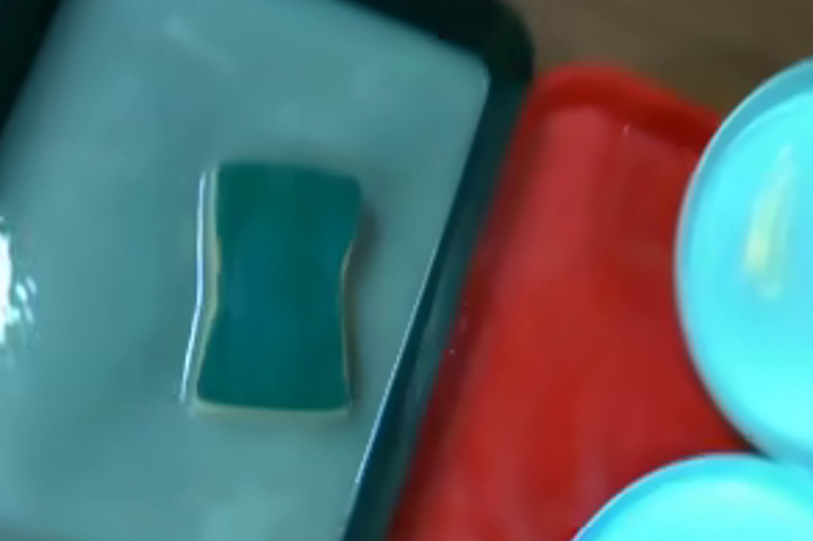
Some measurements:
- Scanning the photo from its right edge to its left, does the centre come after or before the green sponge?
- before
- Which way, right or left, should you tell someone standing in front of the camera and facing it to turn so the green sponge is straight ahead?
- right
